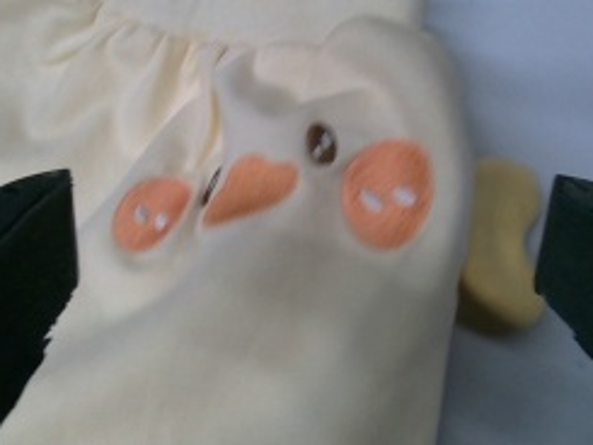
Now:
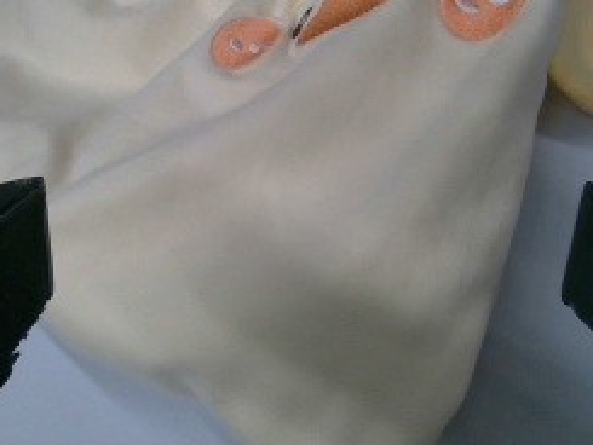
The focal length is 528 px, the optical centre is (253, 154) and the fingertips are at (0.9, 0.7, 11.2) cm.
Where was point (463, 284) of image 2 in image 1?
out of view
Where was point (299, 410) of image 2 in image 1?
out of view
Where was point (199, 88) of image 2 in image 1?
[100, 279]
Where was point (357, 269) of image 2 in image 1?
out of view
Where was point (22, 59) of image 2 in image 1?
out of view
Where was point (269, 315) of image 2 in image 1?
out of view
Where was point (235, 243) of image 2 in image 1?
out of view
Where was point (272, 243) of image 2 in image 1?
out of view
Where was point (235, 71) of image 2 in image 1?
[139, 256]
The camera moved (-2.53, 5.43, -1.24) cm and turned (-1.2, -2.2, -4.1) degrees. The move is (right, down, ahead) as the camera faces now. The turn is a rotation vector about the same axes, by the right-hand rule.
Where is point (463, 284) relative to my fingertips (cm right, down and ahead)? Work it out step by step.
In image 1: out of view, so can't triangulate
Depth by eye ~ 12.1 cm
Right of the camera = (x - centre x) * depth / focal length = (463 - 253) * 12.1 / 528 = 4.8 cm
Down from the camera = (y - centre y) * depth / focal length = (284 - 154) * 12.1 / 528 = 3.0 cm
Offset = (right, down, depth) - fingertips = (4.8, 3.0, 12.1) - (0.9, 0.7, 11.2) = (3.9, 2.3, 0.9) cm
Between the fingers? no
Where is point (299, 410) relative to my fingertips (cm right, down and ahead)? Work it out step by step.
In image 1: out of view, so can't triangulate
Depth by eye ~ 12.6 cm
Right of the camera = (x - centre x) * depth / focal length = (299 - 253) * 12.6 / 528 = 1.1 cm
Down from the camera = (y - centre y) * depth / focal length = (410 - 154) * 12.6 / 528 = 6.1 cm
Offset = (right, down, depth) - fingertips = (1.1, 6.1, 12.6) - (0.9, 0.7, 11.2) = (0.2, 5.4, 1.4) cm
Between the fingers? no
